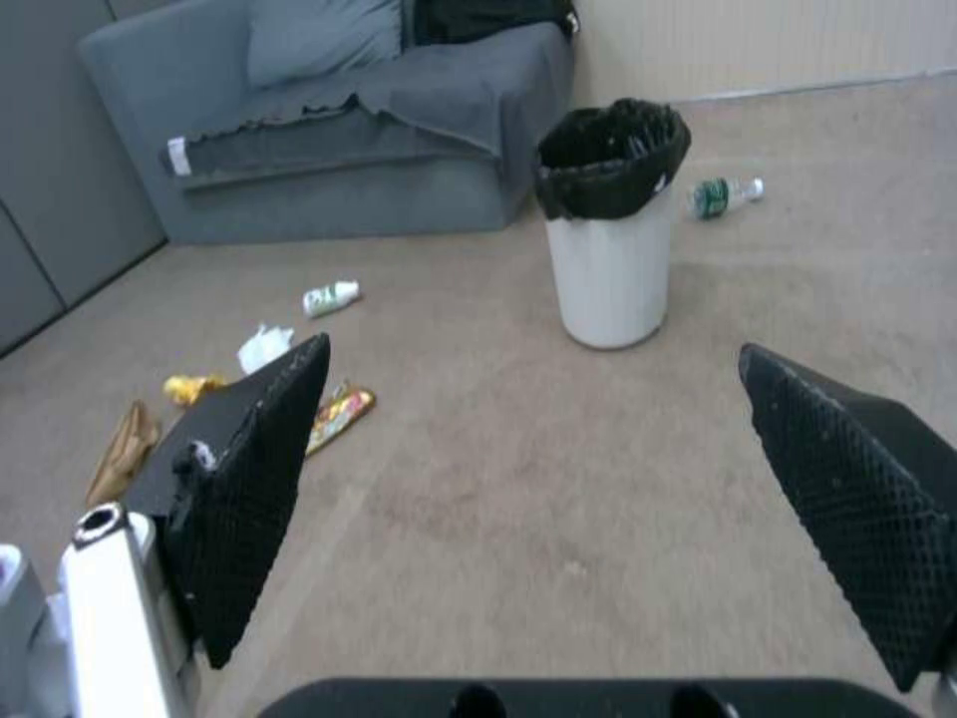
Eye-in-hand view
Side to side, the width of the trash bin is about 0.207 metres.
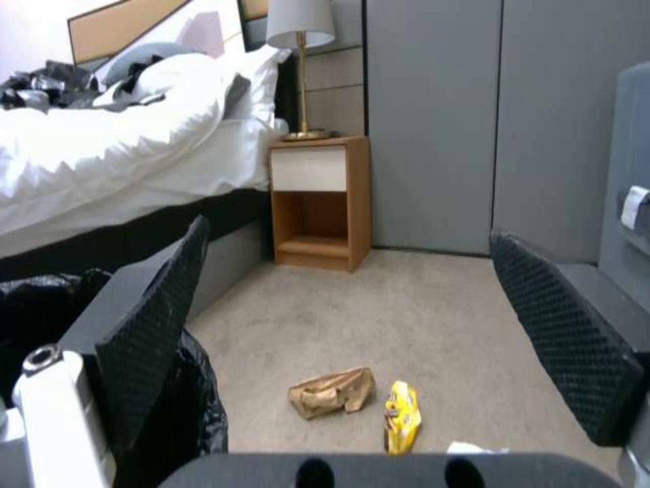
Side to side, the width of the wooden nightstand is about 0.451 metres.
